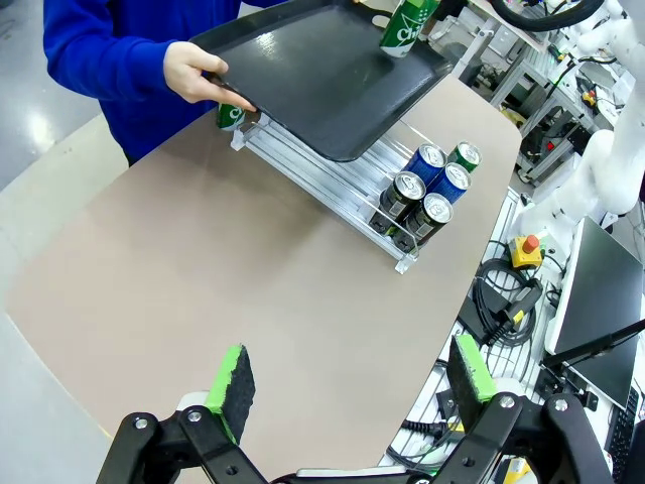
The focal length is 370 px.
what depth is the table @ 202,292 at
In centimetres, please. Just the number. 49.7
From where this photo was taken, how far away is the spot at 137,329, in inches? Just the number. 17.6
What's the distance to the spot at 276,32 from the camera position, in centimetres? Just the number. 53.2
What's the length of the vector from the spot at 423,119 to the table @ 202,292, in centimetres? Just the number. 64.7
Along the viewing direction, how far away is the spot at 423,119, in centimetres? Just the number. 82.4
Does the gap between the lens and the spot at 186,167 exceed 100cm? Nope.
